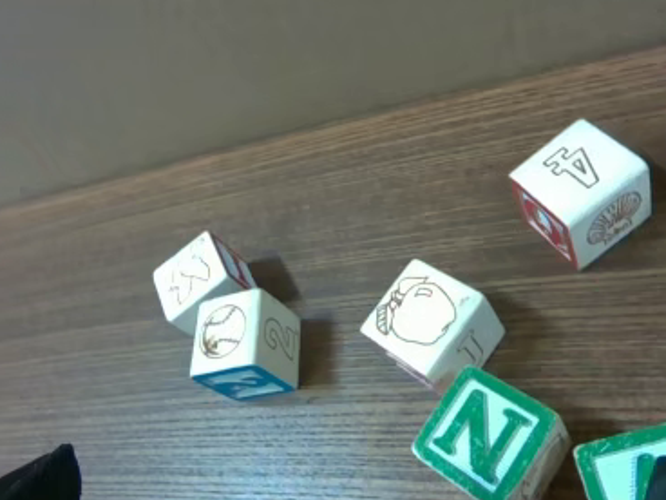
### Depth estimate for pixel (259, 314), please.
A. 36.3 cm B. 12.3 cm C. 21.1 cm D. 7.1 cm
C.

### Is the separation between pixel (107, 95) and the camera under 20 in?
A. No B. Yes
B.

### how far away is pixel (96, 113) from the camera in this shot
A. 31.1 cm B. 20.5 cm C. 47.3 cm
A.

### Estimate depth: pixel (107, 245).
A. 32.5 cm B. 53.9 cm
A.

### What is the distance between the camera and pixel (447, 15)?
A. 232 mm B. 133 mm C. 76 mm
A.

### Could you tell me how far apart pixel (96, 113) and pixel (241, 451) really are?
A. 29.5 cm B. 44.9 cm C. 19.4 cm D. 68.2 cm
C.

